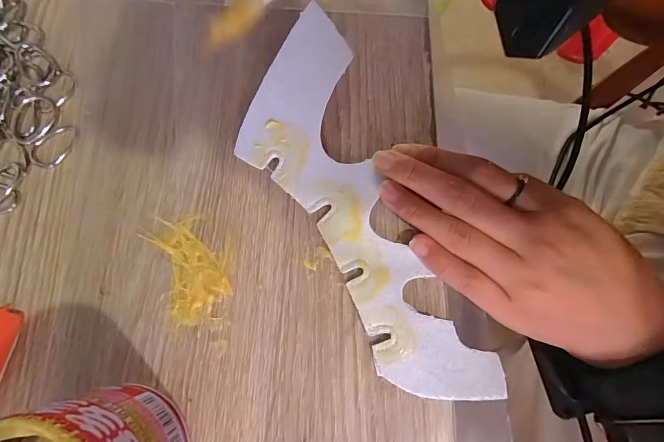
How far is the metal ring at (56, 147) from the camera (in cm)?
20.8
